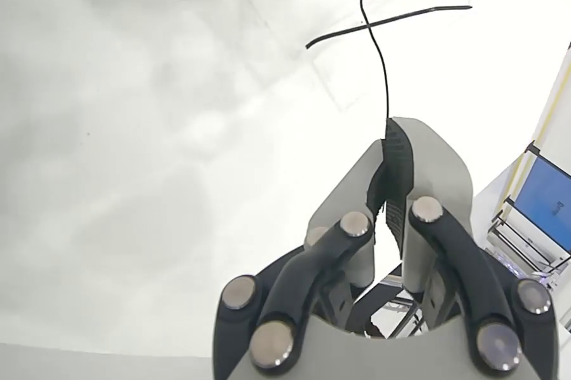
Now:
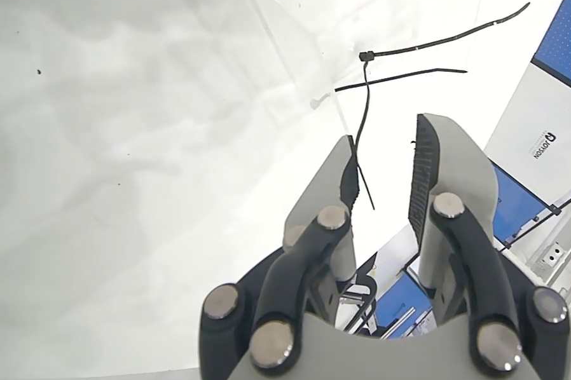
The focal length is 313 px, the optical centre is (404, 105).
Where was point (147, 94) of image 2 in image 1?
[95, 21]
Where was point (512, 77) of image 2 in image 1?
[553, 50]
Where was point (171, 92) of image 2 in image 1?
[121, 22]
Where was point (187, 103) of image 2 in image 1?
[142, 38]
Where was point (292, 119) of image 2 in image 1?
[275, 72]
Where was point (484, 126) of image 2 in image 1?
[526, 108]
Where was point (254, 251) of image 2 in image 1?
[261, 226]
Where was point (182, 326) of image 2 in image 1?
[193, 303]
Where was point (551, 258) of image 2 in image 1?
out of view
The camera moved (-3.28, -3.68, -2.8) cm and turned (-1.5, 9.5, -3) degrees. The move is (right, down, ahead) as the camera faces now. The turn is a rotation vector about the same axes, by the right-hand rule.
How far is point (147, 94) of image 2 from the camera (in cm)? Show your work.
In image 1: (95, 21)
Lens distortion: too large to triangulate
Depth ~ 11.8 cm
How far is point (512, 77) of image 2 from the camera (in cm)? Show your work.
In image 1: (553, 50)
Lens distortion: small
With the camera's turn undone = (553, 50) rotated by (1.5, -9.5, 3) degrees = (497, 51)
Shift in y = 51 - 77 = -26 px
Pixels from centre = 51 - 105 = -54 px
Depth = (focal length * move down - pixels from centre * move ahead) / shift = (313 * (-3.68) - (-54) * (-2.8)) / (-26) = (-1151.84 - 151.2) / (-26) = -1303.04 / (-26) = 50.1 cm
